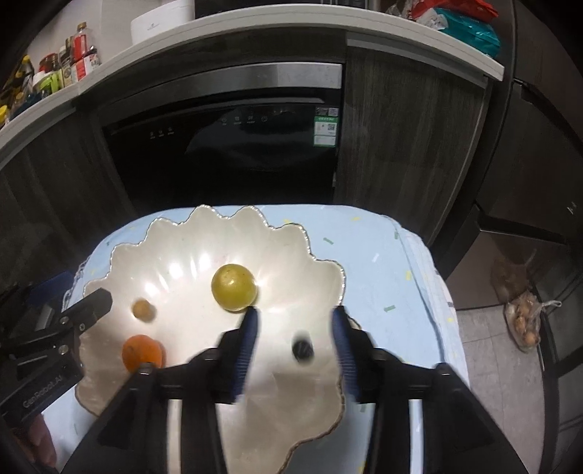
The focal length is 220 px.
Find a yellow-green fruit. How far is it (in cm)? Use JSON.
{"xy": [234, 287], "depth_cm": 20.5}
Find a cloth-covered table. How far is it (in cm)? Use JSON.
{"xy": [375, 276], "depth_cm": 25.8}
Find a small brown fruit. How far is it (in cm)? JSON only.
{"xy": [142, 310], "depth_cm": 20.4}
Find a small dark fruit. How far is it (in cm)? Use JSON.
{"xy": [302, 350], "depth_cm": 19.0}
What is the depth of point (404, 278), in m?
0.253
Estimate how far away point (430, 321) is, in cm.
21.3
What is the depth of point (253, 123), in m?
0.386
